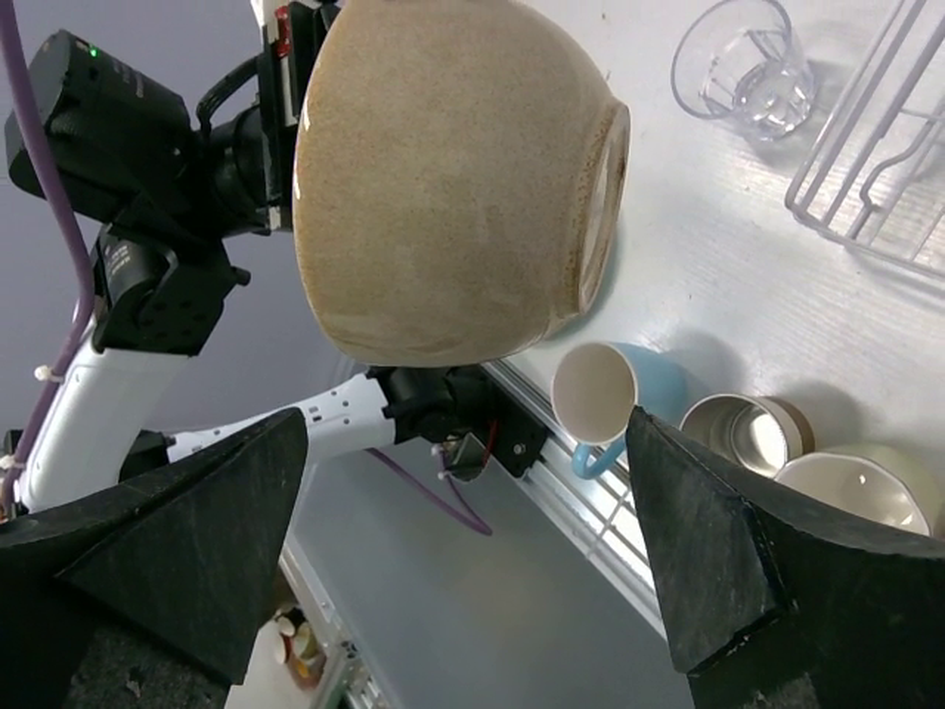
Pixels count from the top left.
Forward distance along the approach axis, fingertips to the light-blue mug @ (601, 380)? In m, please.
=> 0.208 m forward.
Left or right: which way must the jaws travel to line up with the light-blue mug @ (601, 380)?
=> Hmm, right.
